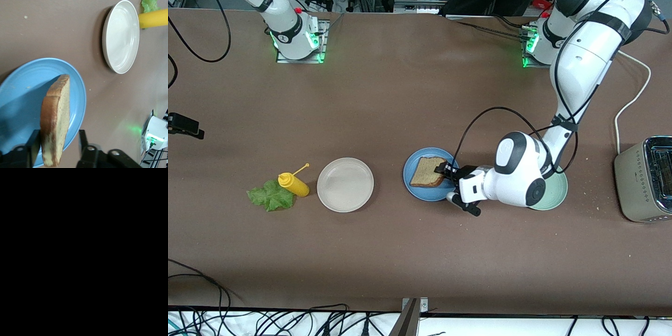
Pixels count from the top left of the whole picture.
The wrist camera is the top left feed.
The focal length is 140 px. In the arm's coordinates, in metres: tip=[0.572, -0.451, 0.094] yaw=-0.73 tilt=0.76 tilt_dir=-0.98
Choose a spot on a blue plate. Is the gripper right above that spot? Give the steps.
Blue plate: pixel (11, 115)
Spot straight below the gripper: (57, 135)
Gap right in the image ≈ -0.023 m
Gap up in the image ≈ 0.001 m
Image right, in the arm's axes = (cos(yaw), sin(yaw)) = (cos(-0.73), sin(-0.73)) = (0.745, -0.667)
Image up, in the arm's axes = (-sin(yaw), cos(yaw)) = (0.667, 0.745)
Move = gap right × image right + gap up × image up = -0.023 × (0.745, -0.667) + 0.001 × (0.667, 0.745) = (-0.016, 0.016) m
Target = tip + move = (0.572, -0.451) + (-0.016, 0.016) = (0.556, -0.435) m
Distance to move = √((-0.016)² + 0.016²) = 0.023 m
Lined up (within 0.02 m)? 0.023 ≥ 0.02, so no
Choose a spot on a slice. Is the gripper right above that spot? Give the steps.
Slice: pixel (55, 119)
Spot straight below the gripper: (57, 135)
Gap right in the image ≈ -0.008 m
Gap up in the image ≈ 0.028 m
Image right, in the arm's axes = (cos(yaw), sin(yaw)) = (cos(-0.73), sin(-0.73)) = (0.745, -0.667)
Image up, in the arm's axes = (-sin(yaw), cos(yaw)) = (0.667, 0.745)
Move = gap right × image right + gap up × image up = -0.008 × (0.745, -0.667) + 0.028 × (0.667, 0.745) = (0.013, 0.026) m
Target = tip + move = (0.572, -0.451) + (0.013, 0.026) = (0.585, -0.425) m
Distance to move = √(0.013² + 0.026²) = 0.029 m
Lined up (within 0.02 m)? 0.029 ≥ 0.02, so no
